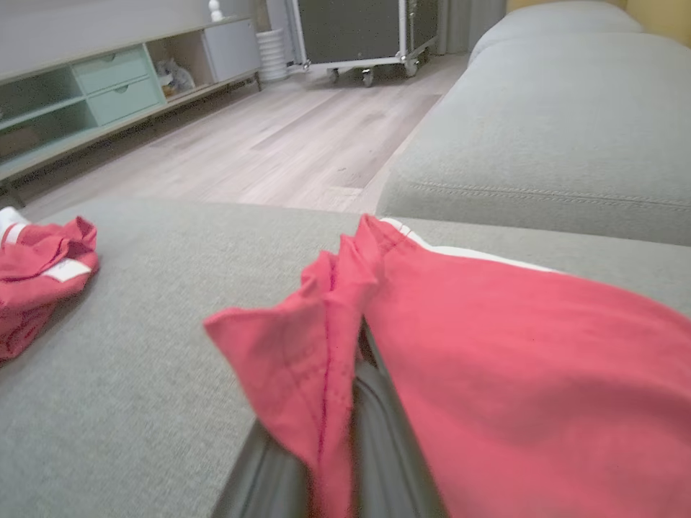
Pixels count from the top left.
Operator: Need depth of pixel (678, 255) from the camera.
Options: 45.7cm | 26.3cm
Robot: 26.3cm
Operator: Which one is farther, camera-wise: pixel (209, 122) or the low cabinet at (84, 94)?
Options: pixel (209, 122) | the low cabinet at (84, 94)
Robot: pixel (209, 122)
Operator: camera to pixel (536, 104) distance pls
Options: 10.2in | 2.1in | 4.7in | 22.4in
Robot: 22.4in
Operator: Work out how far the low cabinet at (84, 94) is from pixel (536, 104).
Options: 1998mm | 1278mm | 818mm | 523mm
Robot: 1998mm
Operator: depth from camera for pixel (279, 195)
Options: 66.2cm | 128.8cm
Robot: 128.8cm
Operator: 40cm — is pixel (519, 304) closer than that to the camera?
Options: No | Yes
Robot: Yes
